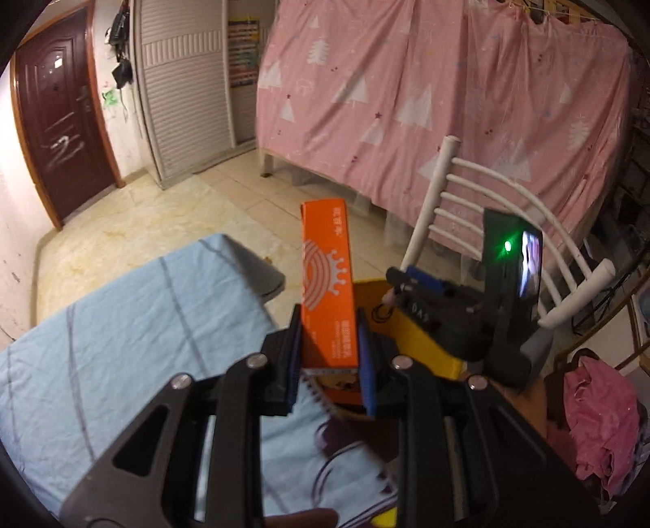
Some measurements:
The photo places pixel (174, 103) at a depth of 135.7 centimeters.
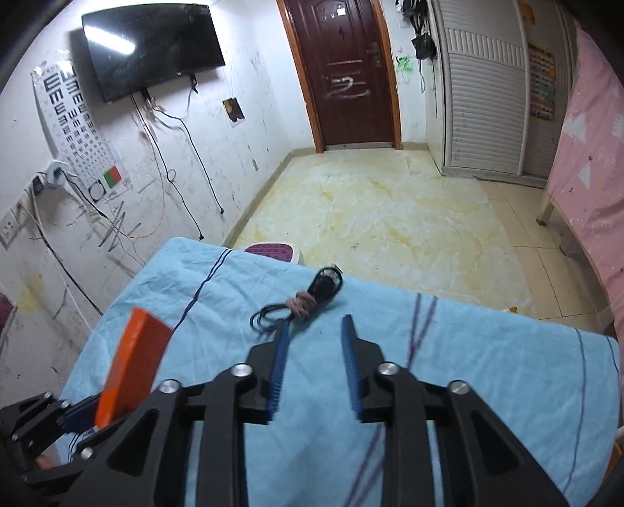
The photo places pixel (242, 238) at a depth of 157.7 centimeters.
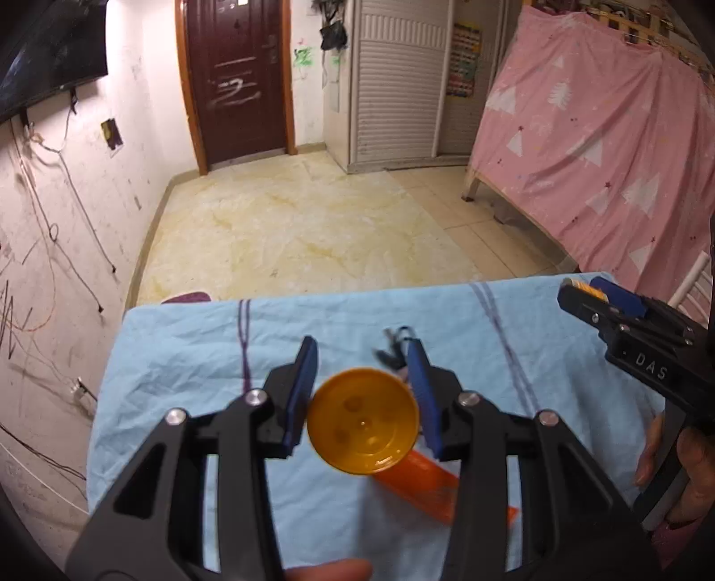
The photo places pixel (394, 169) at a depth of 208.1 centimeters.
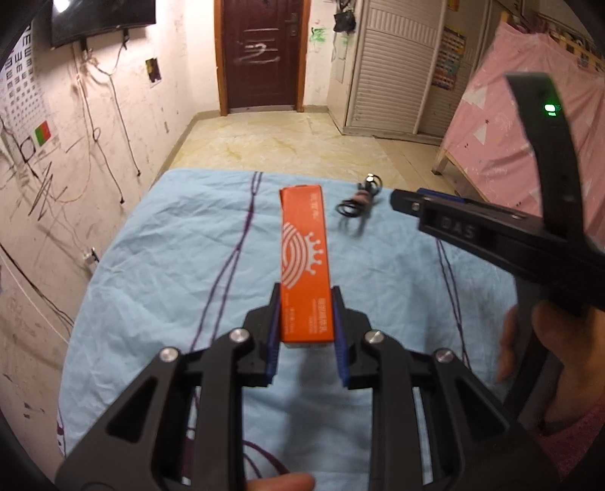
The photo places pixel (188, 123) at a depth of 191.6 centimeters.
